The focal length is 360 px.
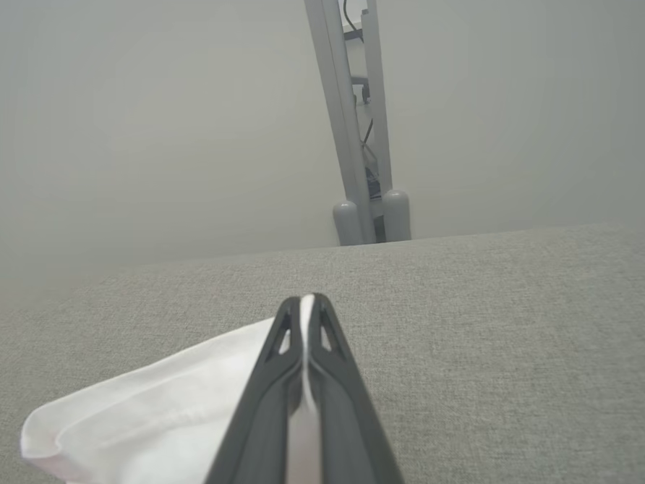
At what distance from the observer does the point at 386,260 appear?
0.26 metres

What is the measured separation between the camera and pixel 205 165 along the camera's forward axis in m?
0.53

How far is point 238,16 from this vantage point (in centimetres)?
41.5

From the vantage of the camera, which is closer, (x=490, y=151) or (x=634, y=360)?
(x=634, y=360)

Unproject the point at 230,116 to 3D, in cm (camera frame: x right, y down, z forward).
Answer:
(-12.4, -16.6, 48.2)

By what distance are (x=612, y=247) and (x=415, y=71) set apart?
30.6 cm

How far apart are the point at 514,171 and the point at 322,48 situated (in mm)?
291

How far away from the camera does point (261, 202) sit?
1.824 feet

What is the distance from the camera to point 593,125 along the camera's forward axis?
44.1cm

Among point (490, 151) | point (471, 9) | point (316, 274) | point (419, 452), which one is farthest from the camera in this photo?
point (490, 151)

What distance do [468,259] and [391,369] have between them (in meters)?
0.10

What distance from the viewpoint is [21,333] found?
0.29m

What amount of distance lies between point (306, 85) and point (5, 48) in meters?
0.40

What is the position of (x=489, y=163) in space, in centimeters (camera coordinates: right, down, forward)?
(21.9, -10.2, 49.1)

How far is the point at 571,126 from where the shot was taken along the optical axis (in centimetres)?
44.7

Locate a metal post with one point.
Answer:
(355, 129)

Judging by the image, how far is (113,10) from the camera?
1.377ft

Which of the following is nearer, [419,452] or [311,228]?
[419,452]
